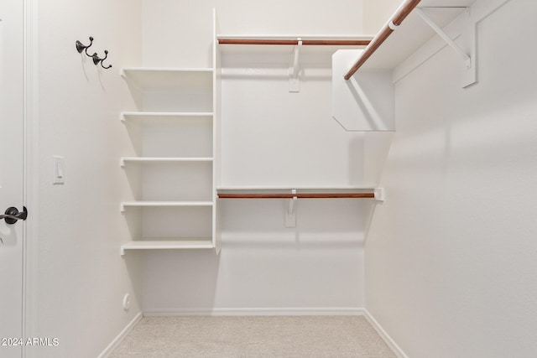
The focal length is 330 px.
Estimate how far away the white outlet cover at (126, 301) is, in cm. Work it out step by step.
Edge pixels: (126, 293), (125, 311)
Real size: about 11.7 cm
Size in the image = sqrt((126 - 125)^2 + (311 - 293)^2) = 18 px
Distance from the camera = focal length * real size / size in the image = 330 * 11.7 / 18 = 214.5 cm
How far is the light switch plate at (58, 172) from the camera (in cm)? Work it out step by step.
Edge pixels: (59, 155), (58, 184)
Real size: about 12.5 cm
Size in the image = sqrt((59 - 58)^2 + (184 - 155)^2) = 29 px
Distance from the camera = focal length * real size / size in the image = 330 * 12.5 / 29 = 142.2 cm
